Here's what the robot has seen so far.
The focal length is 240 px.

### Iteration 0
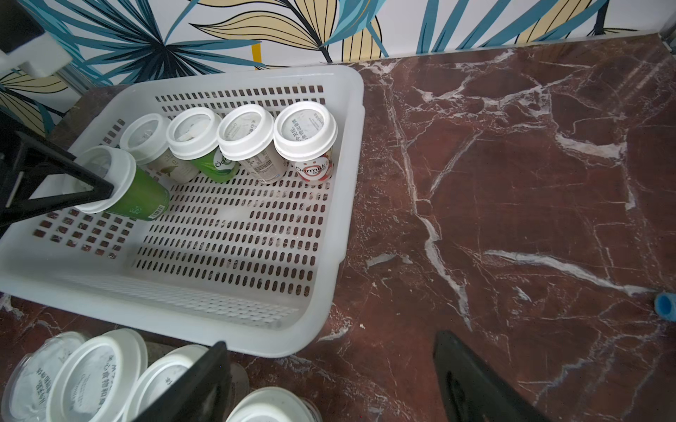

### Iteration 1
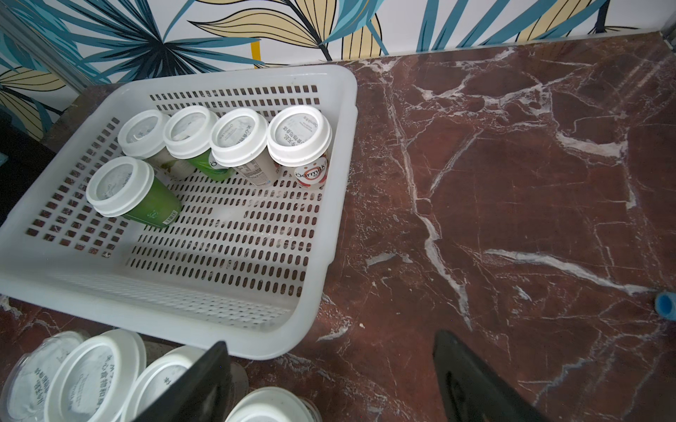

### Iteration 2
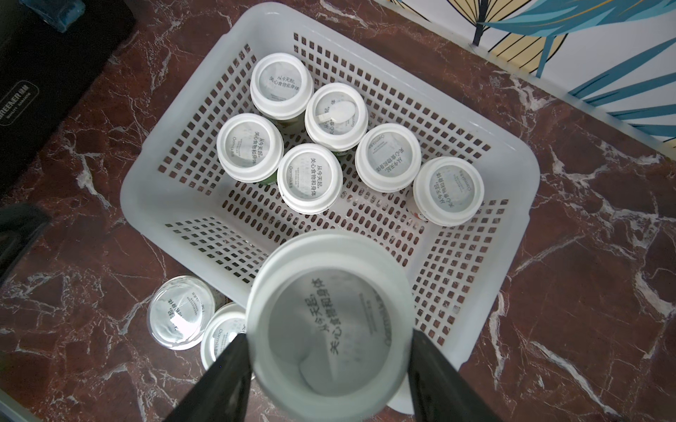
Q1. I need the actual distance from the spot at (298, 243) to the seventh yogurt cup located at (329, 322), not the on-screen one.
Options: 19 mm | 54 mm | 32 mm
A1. 32 mm

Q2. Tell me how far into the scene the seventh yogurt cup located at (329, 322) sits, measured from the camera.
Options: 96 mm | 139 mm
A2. 96 mm

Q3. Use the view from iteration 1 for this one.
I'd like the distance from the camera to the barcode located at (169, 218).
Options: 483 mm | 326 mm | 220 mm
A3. 326 mm

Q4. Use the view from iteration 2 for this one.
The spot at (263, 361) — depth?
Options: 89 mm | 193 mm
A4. 89 mm

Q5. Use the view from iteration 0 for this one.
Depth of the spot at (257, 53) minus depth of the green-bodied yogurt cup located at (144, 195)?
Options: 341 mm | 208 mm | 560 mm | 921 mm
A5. 208 mm

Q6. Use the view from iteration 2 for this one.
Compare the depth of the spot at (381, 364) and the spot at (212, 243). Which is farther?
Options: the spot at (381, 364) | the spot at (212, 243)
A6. the spot at (212, 243)

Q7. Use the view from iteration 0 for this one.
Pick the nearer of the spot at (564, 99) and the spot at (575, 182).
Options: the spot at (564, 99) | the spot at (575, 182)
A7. the spot at (575, 182)

